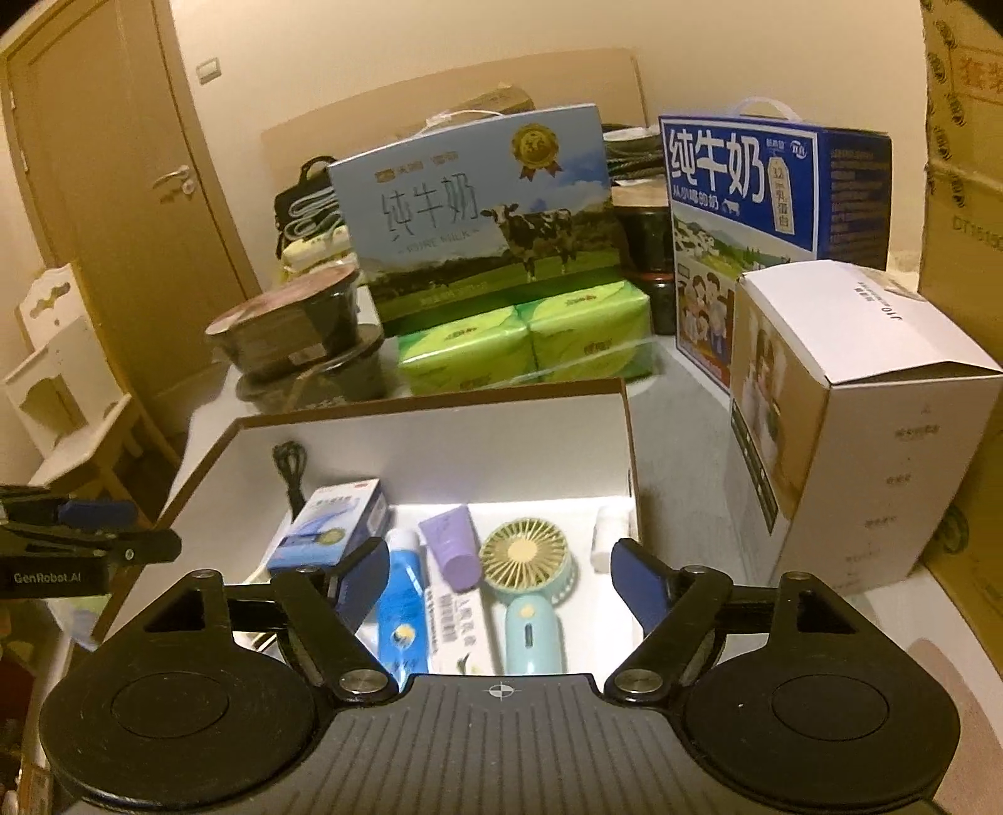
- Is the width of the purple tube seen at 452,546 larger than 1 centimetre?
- Yes.
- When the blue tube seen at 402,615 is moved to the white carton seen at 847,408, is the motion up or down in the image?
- Up.
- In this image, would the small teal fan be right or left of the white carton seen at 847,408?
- Left.
